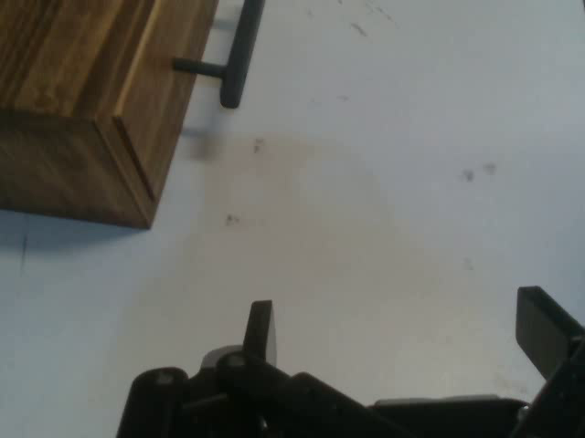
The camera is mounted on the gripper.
- depth reading for the spot at pixel (541, 279): 422 mm.
- the spot at pixel (228, 307) depth: 404 mm.
- the spot at pixel (155, 380) distance to camera: 119 mm.
- camera range to the spot at pixel (218, 230): 433 mm.
- depth at the spot at pixel (46, 413): 367 mm.
